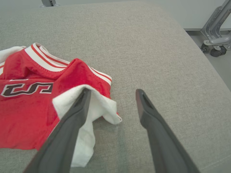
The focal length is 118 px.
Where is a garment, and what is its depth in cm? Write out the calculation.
Location: (8, 108)
Endpoints: (33, 149), (47, 51)
Size in pixels = sqrt((47 - 33)**2 + (149 - 51)**2) = 99 px
Real size ~ 14.2 cm
Depth = focal length * real size / size in pixels = 118 * 14.2 / 99 = 16.9 cm
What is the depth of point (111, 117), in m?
0.160
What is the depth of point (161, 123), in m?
0.073
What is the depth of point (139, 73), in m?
0.225
